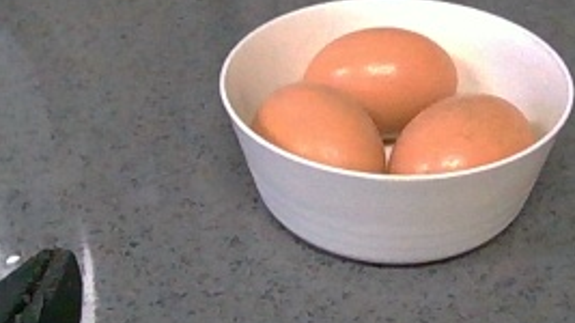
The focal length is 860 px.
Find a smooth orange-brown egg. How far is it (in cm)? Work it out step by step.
Location: (468, 130)
Edges: (392, 149), (523, 116)
Size in the image = sqrt((523 - 392)^2 + (149 - 116)^2) = 135 px
True size: about 4.4 cm
Distance = focal length * true size / size in the image = 860 * 4.4 / 135 = 28.0 cm
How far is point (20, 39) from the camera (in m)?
0.41
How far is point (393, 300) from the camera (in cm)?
26.3
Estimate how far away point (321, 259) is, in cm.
27.9
